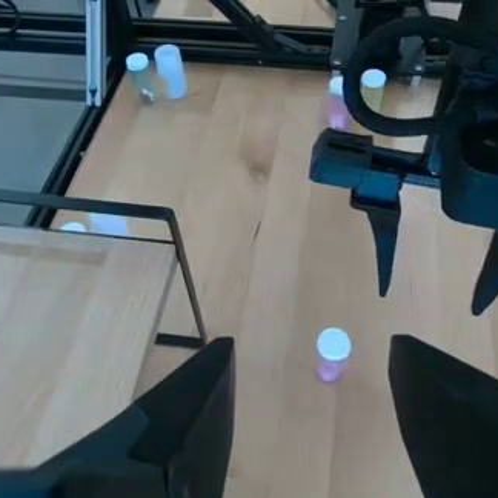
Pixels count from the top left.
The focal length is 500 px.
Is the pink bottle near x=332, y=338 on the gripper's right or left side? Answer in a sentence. To bring the tool in line with the pink bottle near x=332, y=338, nudge it right.
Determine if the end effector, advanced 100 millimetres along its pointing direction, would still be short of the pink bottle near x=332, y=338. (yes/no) Yes.
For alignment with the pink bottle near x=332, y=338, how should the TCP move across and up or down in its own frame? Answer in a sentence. It's 40 millimetres to the right and 136 millimetres down in the gripper's frame.
